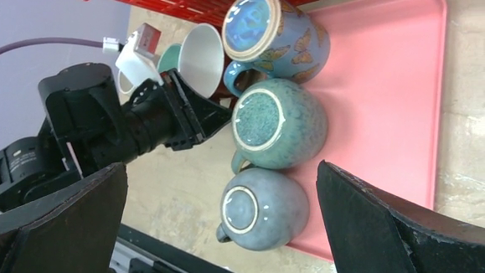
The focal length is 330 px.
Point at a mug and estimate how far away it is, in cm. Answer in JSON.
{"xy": [273, 39], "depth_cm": 33.9}
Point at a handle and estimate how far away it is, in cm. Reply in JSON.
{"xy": [221, 234], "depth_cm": 41.0}
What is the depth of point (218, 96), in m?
0.454
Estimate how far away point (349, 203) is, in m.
0.110
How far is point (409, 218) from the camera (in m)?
0.083
